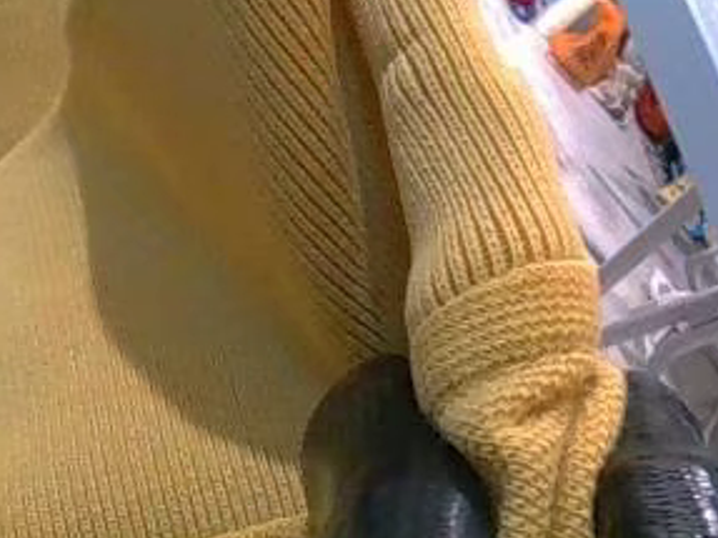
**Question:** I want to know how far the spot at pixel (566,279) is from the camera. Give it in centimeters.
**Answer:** approximately 7.4 centimeters

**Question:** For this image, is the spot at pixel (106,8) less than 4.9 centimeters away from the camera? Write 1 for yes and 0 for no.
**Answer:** 0

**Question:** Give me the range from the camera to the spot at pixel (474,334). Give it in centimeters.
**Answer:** approximately 7.2 centimeters

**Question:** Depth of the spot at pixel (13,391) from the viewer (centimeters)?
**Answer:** approximately 11.7 centimeters

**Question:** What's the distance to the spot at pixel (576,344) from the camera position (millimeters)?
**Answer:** approximately 72 millimeters

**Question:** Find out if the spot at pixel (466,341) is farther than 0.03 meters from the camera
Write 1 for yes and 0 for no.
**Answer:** 1

